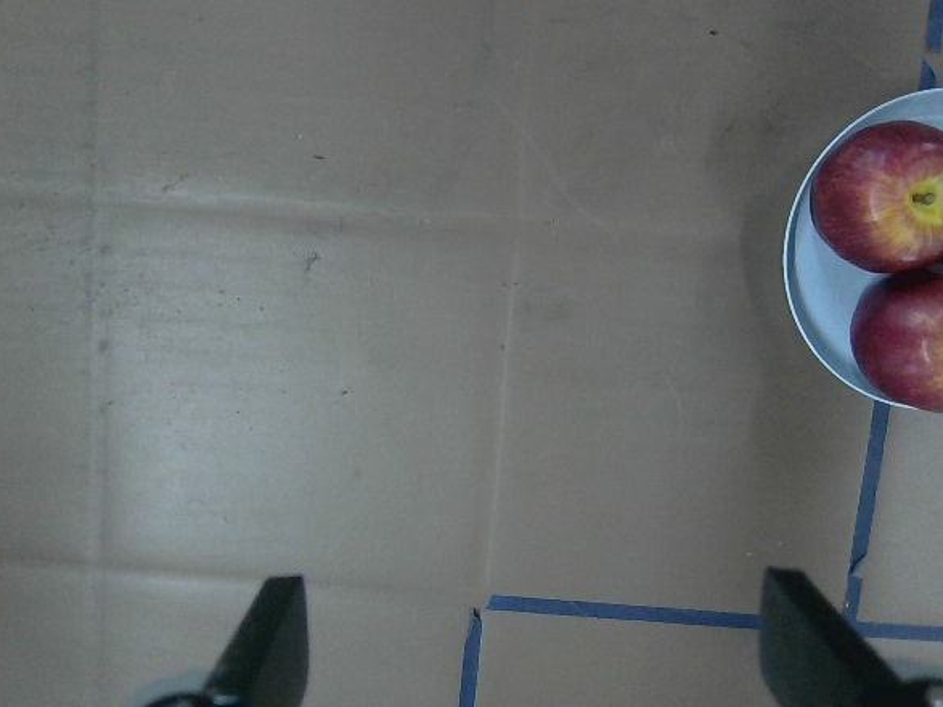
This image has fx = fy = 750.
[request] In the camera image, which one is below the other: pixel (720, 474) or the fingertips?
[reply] The fingertips.
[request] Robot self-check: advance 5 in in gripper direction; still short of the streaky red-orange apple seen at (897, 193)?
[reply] Yep.
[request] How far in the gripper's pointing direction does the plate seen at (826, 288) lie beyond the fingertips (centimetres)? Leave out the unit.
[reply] 28.3
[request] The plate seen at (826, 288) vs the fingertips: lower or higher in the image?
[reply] Higher.
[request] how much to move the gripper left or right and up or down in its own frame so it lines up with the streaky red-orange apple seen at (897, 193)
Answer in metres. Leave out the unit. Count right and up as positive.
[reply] (0.195, 0.100)
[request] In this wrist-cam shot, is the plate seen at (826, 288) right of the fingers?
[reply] Yep.
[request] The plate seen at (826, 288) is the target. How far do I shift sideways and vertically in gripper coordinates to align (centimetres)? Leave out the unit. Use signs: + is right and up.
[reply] (19.1, 5.0)
